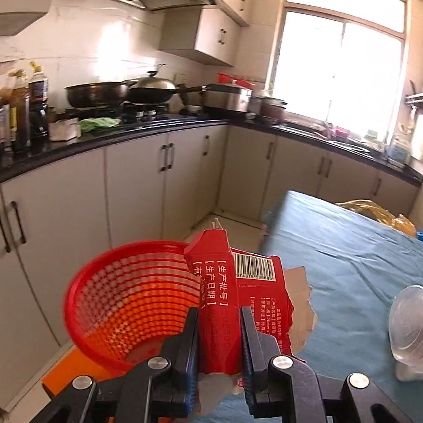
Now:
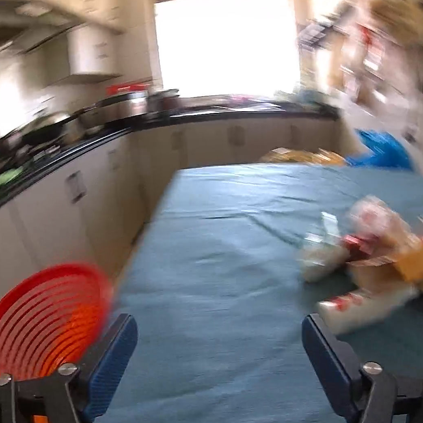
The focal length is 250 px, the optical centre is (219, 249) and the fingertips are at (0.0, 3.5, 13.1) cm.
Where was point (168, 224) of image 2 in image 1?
[287, 243]
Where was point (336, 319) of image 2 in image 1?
[404, 370]
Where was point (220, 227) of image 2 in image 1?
[329, 264]
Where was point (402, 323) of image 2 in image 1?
out of view
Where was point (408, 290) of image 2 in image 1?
out of view
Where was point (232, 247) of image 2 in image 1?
[339, 286]
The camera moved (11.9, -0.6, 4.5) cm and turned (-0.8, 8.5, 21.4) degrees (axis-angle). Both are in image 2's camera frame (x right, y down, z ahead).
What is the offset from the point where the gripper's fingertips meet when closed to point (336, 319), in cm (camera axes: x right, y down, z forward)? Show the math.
Same point in image 1: (404, 370)
Lens distortion: too large to triangulate
Estimated depth ≈ 17.7 cm
Right of the camera ≈ 9.2 cm
Down from the camera ≈ 5.5 cm
From the fingertips = (right, down, depth) - fingertips = (9.2, 5.5, 17.7) - (0.0, 3.5, 13.1) = (9.2, 2.0, 4.6) cm
Would the fingertips close on that exact spot? no
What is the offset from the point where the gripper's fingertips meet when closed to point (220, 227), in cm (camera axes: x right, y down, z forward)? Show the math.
Same point in image 1: (329, 264)
Lens distortion: too large to triangulate
Estimated depth ≈ 35.4 cm
Right of the camera = (x - centre x) · depth / focal length = (220 - 219) · 35.4 / 250 = 0.1 cm
Down from the camera = (y - centre y) · depth / focal length = (227 - 249) · 35.4 / 250 = -3.1 cm
From the fingertips = (right, down, depth) - fingertips = (0.1, -3.1, 35.4) - (0.0, 3.5, 13.1) = (0.1, -6.6, 22.3) cm
Would the fingertips close on that exact spot? no
